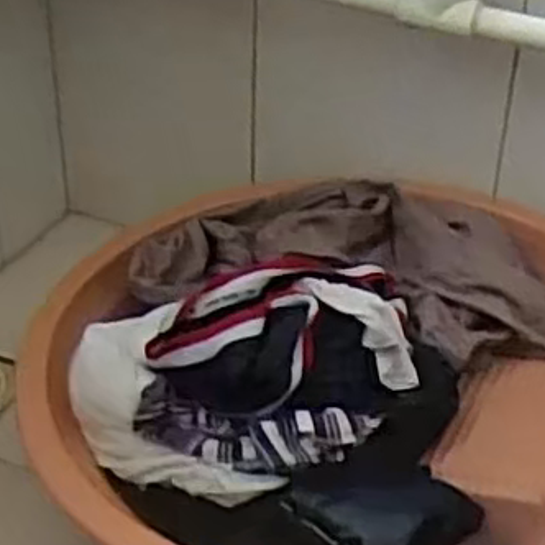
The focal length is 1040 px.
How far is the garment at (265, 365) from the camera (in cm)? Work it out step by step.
Edges: (80, 431), (407, 309)
True size ≈ 24.5 cm
Size in the image = √((407 - 80)² + (431 - 309)²) = 349 px
Depth = focal length × true size / size in the image = 1040 × 24.5 / 349 = 73.0 cm
